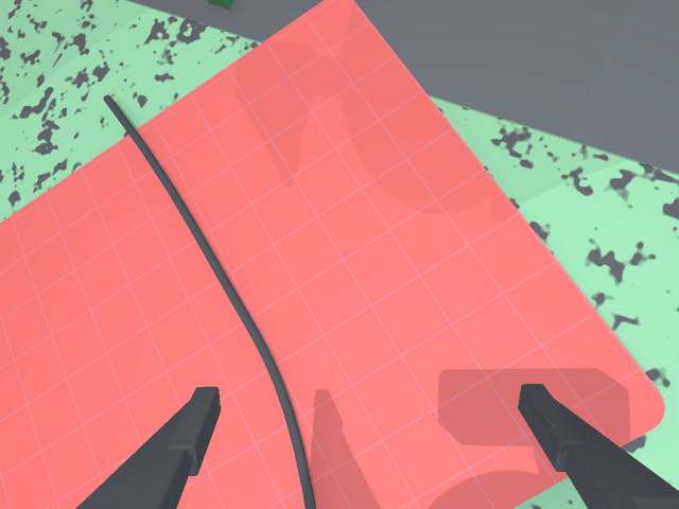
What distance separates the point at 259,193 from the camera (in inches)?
9.38

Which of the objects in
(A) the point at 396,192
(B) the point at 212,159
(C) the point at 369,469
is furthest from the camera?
(B) the point at 212,159

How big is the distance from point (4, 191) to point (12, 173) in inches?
0.48

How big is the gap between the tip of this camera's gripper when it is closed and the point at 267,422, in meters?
0.10

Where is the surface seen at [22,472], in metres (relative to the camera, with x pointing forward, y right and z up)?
(0.233, -0.163, -0.113)

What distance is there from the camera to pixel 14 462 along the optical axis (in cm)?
23.6

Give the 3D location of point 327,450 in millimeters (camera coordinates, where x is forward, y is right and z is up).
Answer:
(202, -5, -87)

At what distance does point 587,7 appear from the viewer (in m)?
1.12

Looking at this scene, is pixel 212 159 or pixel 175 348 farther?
pixel 212 159

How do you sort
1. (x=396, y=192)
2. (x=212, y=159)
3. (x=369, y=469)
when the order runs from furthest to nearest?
(x=212, y=159)
(x=396, y=192)
(x=369, y=469)

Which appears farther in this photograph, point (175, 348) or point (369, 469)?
point (175, 348)

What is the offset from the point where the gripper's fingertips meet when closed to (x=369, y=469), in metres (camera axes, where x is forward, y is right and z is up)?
(0.071, 0.005, -0.053)

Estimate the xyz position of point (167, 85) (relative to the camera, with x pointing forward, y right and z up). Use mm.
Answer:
(272, -104, 102)

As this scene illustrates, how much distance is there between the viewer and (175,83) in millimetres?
271

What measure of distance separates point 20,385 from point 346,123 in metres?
0.23

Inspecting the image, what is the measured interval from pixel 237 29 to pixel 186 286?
1.33 m

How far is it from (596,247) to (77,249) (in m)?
0.27

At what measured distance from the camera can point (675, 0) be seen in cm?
107.1

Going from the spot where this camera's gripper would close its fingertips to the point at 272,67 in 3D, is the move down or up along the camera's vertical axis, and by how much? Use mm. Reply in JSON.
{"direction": "up", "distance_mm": 145}

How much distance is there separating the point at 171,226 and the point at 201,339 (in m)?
0.07

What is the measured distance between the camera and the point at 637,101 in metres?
1.04

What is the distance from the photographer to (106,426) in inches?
8.99

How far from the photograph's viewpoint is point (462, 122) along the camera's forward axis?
22.5cm

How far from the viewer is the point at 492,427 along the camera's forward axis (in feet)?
0.62

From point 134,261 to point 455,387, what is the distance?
0.18 metres
